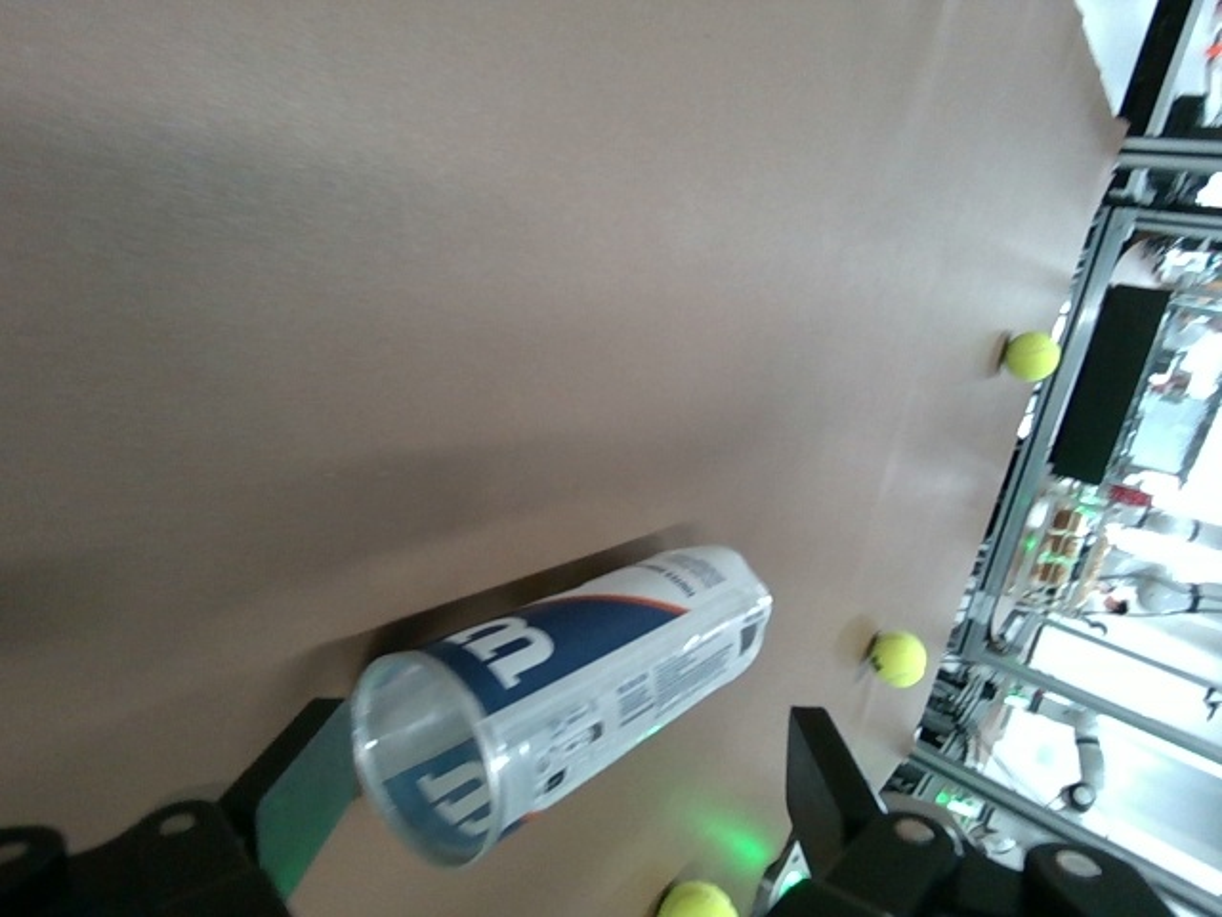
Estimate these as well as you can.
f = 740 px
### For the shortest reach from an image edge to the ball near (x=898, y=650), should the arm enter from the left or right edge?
right

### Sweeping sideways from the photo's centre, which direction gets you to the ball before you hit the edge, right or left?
right

